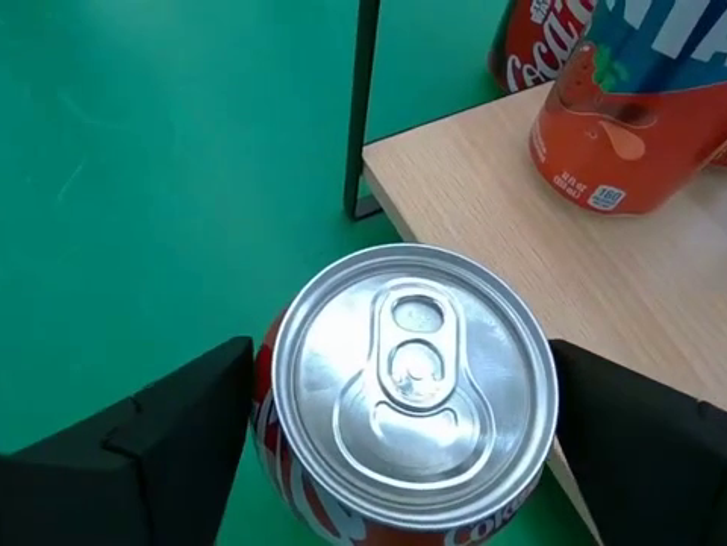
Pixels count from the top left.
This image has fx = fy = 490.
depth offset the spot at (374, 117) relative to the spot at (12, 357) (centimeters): 8.5
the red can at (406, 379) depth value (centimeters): 8.3
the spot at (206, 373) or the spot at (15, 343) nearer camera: spot at (206, 373)
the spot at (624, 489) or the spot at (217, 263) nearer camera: spot at (624, 489)
